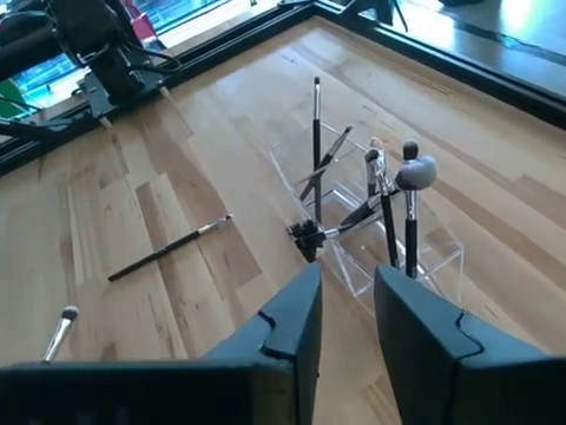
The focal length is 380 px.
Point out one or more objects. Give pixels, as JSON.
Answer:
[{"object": "small clear plastic container", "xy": [372, 241]}]

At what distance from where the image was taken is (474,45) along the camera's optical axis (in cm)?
207.1

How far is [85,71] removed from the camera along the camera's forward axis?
719 millimetres

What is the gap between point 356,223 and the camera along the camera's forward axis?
0.29 metres

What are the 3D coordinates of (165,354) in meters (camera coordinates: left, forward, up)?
(0.099, 0.335, -0.121)

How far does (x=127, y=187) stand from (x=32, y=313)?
0.18 m

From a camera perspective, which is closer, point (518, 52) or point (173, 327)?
point (173, 327)

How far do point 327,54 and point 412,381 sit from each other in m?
0.59

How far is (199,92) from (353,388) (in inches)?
20.63

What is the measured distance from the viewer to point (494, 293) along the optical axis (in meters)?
0.28

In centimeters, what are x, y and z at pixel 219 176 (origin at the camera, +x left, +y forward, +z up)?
(7.5, 47.4, 4.4)

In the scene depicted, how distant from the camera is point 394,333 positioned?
0.08 m

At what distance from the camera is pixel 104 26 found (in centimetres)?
58.5

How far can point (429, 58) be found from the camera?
1.598 ft

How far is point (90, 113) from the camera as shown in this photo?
0.66m

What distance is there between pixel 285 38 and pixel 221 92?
0.17 metres

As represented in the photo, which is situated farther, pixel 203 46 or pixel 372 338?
pixel 203 46

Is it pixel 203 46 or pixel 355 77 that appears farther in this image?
pixel 203 46
